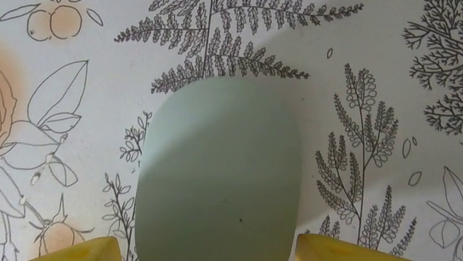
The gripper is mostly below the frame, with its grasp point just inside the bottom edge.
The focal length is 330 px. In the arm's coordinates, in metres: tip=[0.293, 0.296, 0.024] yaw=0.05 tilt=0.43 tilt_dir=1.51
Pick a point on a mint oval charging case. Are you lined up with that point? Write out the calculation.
Mint oval charging case: pixel (219, 193)
Spot straight below the gripper: (208, 251)
Error right in the image: about 0.002 m
Error up in the image: about 0.020 m
Image right, in the arm's axes = (cos(yaw), sin(yaw)) = (cos(0.05), sin(0.05)) = (0.999, 0.050)
Image up, in the arm's axes = (-sin(yaw), cos(yaw)) = (-0.050, 0.999)
Move = error right * image right + error up * image up = 0.002 * (0.999, 0.050) + 0.020 * (-0.050, 0.999) = (0.001, 0.020) m
Target = tip + move = (0.293, 0.296) + (0.001, 0.020) = (0.294, 0.316) m
Length of the move = sqrt(0.001^2 + 0.020^2) = 0.02002 m
Lined up (within 0.02 m)? 0.02002 >= 0.02, so no
